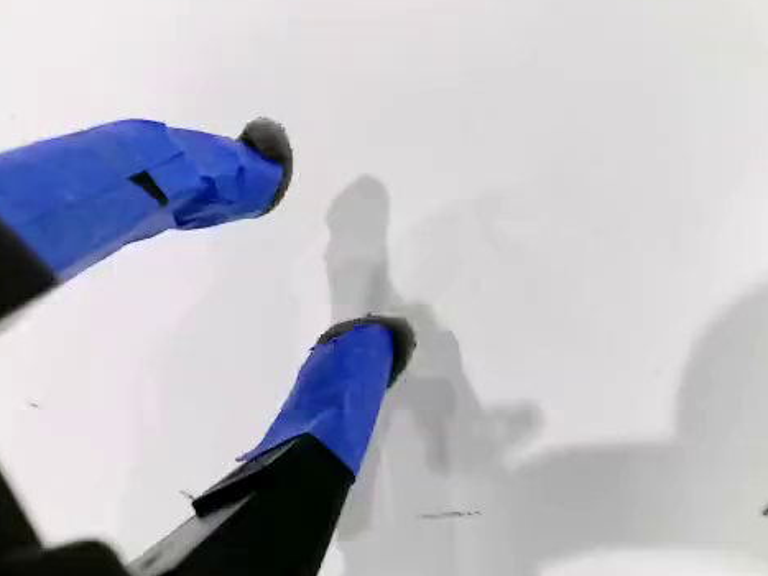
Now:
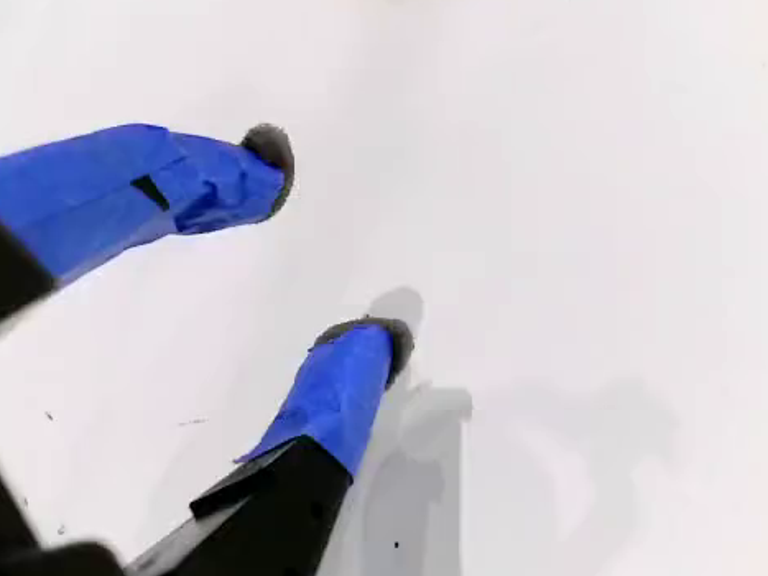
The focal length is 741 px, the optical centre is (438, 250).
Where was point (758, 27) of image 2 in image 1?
out of view
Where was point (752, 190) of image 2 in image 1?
out of view
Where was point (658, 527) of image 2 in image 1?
out of view
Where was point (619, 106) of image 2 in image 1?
out of view
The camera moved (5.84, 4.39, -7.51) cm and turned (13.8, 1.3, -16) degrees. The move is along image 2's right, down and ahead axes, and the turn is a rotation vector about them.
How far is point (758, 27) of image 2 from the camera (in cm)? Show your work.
In image 1: out of view, so can't triangulate
Depth ~ 13.6 cm
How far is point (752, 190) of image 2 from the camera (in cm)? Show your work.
In image 1: out of view, so can't triangulate
Depth ~ 12.9 cm
